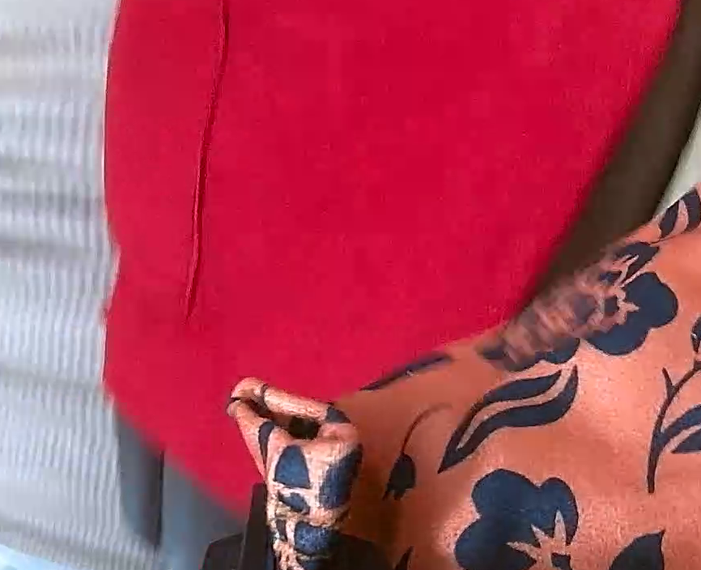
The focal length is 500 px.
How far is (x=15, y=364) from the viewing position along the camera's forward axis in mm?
878

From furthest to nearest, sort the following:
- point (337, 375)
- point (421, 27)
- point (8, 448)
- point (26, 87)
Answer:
point (8, 448) > point (26, 87) > point (337, 375) > point (421, 27)

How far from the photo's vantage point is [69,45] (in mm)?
619

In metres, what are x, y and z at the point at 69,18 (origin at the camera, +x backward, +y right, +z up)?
(-0.598, -0.402, 0.429)

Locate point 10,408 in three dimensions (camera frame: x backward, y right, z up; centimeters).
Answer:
(-93.5, -77.8, -26.3)

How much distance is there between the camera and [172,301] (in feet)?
1.741

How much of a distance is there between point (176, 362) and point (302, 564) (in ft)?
1.735

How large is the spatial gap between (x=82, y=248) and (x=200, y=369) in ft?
1.300

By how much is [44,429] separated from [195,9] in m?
1.002

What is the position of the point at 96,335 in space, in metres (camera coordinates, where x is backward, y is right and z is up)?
(-0.851, -0.473, -0.085)

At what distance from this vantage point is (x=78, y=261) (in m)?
0.778

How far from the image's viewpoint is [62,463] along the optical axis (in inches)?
40.19

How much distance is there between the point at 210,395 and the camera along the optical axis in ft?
1.821

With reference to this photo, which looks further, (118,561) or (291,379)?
(118,561)

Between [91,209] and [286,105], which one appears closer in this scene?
[286,105]

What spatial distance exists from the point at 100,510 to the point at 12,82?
1.062 metres

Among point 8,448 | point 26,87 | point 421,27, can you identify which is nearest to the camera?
point 421,27

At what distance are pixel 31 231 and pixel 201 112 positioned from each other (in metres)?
0.546

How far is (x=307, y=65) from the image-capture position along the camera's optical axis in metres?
0.337

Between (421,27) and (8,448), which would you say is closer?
(421,27)

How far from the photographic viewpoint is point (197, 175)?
432 mm

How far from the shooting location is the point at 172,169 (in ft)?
1.497
